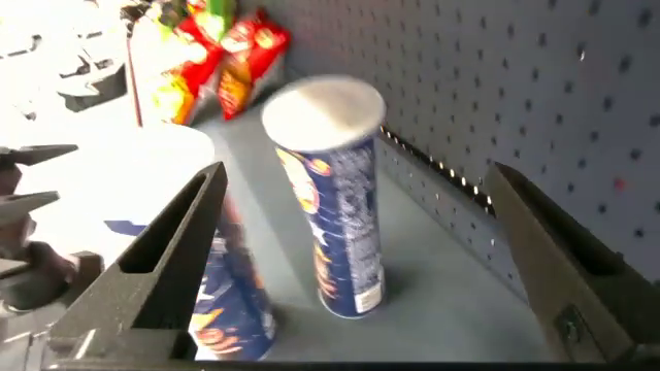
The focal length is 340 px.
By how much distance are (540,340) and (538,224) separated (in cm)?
27.6

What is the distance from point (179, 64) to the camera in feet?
1.895

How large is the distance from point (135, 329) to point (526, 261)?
101mm

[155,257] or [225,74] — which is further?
[225,74]

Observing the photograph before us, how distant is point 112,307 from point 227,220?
15.0cm

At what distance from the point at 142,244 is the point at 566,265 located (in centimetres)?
10.6

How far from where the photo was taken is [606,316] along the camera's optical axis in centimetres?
6.8

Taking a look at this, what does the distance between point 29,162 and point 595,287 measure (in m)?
0.584

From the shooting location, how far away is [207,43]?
0.593 meters

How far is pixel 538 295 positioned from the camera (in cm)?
9.2

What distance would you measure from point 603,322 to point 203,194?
106mm

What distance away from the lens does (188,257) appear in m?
0.093

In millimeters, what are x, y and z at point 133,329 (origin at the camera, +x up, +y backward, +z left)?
(-28, -65, 38)

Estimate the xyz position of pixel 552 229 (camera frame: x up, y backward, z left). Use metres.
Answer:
(-0.012, -0.091, -0.061)

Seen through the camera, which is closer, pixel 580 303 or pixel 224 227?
pixel 580 303

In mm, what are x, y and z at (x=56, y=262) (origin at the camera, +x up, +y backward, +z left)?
(-117, -503, 409)

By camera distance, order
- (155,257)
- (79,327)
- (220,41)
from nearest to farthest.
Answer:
(79,327) → (155,257) → (220,41)

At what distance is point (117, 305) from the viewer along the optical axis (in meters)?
0.070

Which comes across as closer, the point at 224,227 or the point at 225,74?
the point at 224,227

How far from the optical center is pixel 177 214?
0.099 metres

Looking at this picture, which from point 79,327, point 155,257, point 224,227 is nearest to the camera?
point 79,327

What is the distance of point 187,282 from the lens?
9.2 centimetres

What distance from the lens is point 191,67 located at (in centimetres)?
57.7
